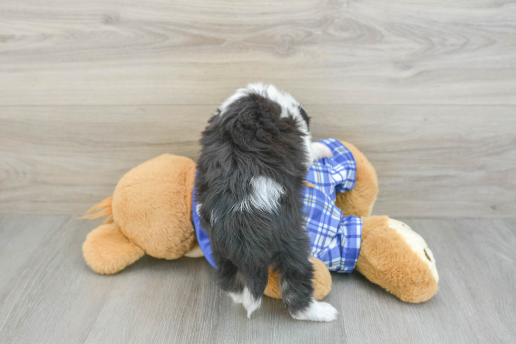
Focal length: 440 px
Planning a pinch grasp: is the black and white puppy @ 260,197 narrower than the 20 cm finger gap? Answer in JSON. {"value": true}
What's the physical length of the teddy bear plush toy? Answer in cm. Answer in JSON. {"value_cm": 41.9}
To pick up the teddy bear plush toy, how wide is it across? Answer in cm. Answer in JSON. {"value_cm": 20.2}
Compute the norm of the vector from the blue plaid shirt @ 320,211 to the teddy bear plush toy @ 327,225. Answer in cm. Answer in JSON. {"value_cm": 1.9}
